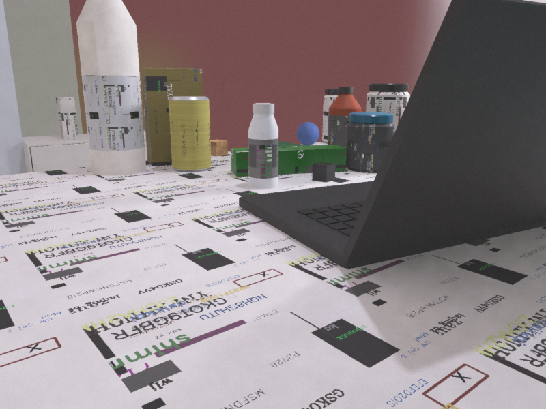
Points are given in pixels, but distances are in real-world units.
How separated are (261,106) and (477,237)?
0.326 m

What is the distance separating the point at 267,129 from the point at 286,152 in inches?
4.69

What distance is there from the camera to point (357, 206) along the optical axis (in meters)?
0.498

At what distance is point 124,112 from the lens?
0.709 meters

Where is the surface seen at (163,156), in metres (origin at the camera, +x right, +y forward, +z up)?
(-0.196, 0.811, 0.086)

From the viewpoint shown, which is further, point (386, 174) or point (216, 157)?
point (216, 157)

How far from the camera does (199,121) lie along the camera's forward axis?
73.5 cm

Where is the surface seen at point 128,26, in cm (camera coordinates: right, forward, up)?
(-22.0, 69.1, 27.3)

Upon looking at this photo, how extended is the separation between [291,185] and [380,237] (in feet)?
1.035

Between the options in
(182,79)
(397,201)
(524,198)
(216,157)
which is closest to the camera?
(397,201)

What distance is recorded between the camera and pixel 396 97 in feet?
2.703

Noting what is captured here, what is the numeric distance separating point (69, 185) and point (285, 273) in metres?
0.435

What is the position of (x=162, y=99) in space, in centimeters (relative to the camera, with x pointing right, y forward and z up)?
(-19.2, 78.7, 18.3)

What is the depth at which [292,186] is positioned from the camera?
2.142 feet

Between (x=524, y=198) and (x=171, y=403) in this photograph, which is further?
(x=524, y=198)

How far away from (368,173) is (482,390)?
552 mm

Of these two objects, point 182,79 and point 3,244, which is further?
point 182,79

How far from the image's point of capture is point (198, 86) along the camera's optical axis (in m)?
0.806

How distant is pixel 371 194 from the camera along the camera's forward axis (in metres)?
0.318

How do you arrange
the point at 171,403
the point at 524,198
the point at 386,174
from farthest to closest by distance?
the point at 524,198, the point at 386,174, the point at 171,403

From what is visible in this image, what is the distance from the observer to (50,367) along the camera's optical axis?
235 mm

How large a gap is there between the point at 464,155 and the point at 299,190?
27.1 centimetres

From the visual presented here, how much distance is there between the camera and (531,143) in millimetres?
354
